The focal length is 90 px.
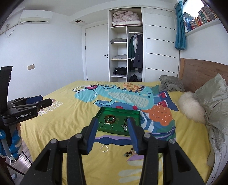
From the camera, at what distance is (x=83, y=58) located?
2515 mm

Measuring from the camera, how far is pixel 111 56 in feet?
5.791

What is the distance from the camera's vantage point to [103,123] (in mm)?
559

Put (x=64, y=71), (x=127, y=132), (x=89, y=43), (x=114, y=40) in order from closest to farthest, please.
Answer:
(x=127, y=132)
(x=114, y=40)
(x=64, y=71)
(x=89, y=43)

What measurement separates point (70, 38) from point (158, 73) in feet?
7.921

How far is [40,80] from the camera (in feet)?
4.493

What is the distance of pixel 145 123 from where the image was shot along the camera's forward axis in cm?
51.8

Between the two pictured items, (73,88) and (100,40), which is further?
(100,40)

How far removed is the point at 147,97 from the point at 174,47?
1.252 m

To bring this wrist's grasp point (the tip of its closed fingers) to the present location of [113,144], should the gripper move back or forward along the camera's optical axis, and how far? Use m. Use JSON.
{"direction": "forward", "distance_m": 0.278}

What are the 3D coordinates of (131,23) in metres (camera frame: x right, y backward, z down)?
(0.388, -1.281, -1.464)

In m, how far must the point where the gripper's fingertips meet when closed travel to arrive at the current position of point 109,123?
0.453

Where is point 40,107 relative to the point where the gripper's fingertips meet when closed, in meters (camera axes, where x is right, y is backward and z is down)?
(-0.154, -0.009, -0.013)

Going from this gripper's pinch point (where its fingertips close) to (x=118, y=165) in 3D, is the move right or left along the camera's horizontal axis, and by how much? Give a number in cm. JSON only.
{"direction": "right", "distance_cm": 2.3}

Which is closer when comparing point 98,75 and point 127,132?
point 127,132

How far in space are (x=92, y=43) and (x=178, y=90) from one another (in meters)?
2.470

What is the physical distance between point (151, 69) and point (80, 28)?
97.01 inches

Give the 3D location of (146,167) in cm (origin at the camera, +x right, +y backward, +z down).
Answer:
(2.4, -4.2, 5.0)

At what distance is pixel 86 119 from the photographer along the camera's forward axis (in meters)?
0.593

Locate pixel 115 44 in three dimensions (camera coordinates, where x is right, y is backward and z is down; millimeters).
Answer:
(55, -1751, -1174)

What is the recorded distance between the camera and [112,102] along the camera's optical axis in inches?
31.28

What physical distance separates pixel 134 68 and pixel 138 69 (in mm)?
162

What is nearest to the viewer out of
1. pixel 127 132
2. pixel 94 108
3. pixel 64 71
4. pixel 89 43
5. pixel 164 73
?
pixel 127 132

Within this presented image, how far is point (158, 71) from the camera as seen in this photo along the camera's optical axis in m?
1.456

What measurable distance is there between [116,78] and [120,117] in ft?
5.141

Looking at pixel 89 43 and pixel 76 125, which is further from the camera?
pixel 89 43

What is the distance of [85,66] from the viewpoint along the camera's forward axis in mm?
2626
